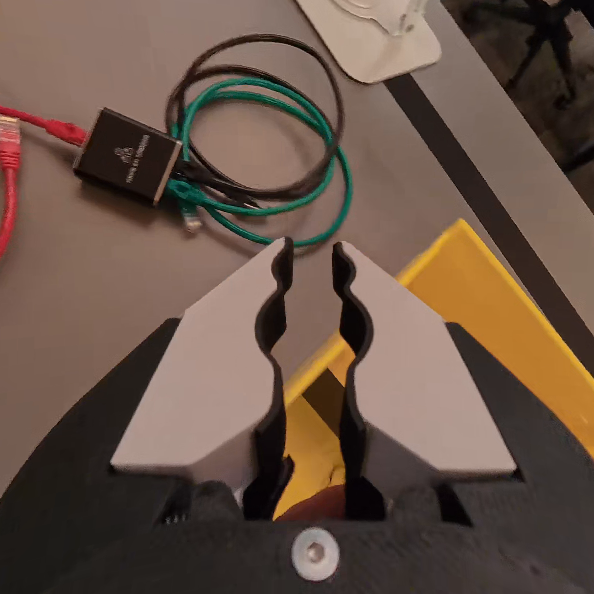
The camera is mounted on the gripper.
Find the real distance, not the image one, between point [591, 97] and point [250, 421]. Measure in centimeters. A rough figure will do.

Somewhere around 268 cm.

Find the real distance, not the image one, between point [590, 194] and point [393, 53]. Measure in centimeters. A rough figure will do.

Somewhere around 183 cm.

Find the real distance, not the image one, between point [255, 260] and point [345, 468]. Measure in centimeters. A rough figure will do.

Somewhere around 22 cm.

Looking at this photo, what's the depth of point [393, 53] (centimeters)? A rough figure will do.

Roughly 44 cm.

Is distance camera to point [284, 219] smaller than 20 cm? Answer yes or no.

no

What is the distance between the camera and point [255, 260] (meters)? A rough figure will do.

It's roughly 0.12 m from the lens.

